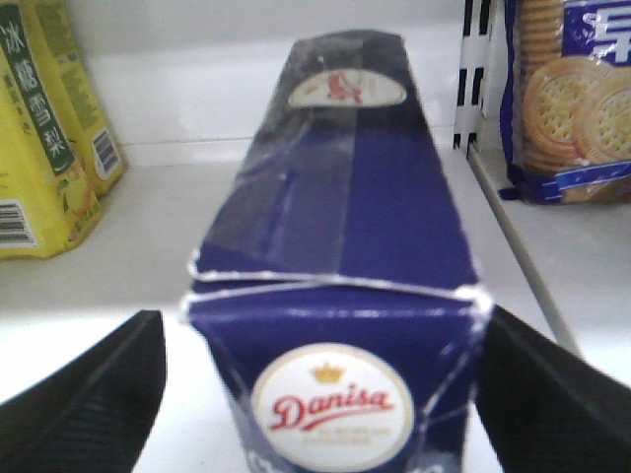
> Find the distance between the white divider seen at (514, 244) and the camera. (in centimetres)
27.0
> how far the box seen at (43, 149) from the blue cracker pack seen at (572, 100)
(in centimetres)
29.1
> Is the box seen at (43, 149) in front of pixel (427, 378), as seen from the camera?
No
> Tell me the distance from the camera to the blue cracker pack seen at (572, 100). (in centimetres)
25.8
> If you measured straight from the white divider seen at (514, 244) to pixel (61, 33) with a ruler, what would you get, in centimetres?
30.5
> Please give distance of pixel (42, 105) from pixel (427, 378). (in centimetres)
28.9
> Am I right that pixel (222, 374) is closer to the camera than pixel (119, 150), or not?
Yes
